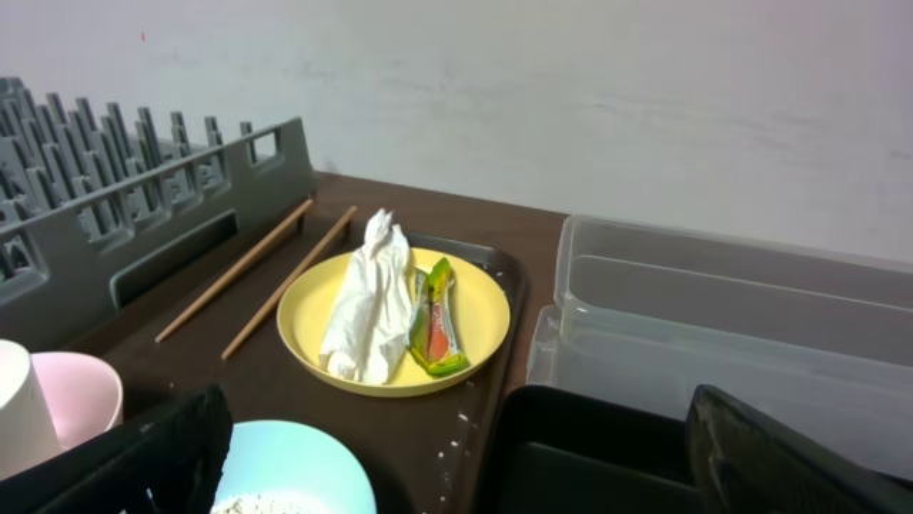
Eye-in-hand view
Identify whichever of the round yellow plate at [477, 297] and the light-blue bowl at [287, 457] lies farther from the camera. the round yellow plate
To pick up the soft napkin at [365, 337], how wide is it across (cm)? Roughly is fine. 6 cm
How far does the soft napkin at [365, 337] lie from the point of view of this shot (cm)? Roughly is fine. 34 cm
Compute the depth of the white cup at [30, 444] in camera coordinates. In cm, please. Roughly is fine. 20 cm
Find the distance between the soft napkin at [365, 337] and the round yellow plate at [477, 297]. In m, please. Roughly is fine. 0.11 m
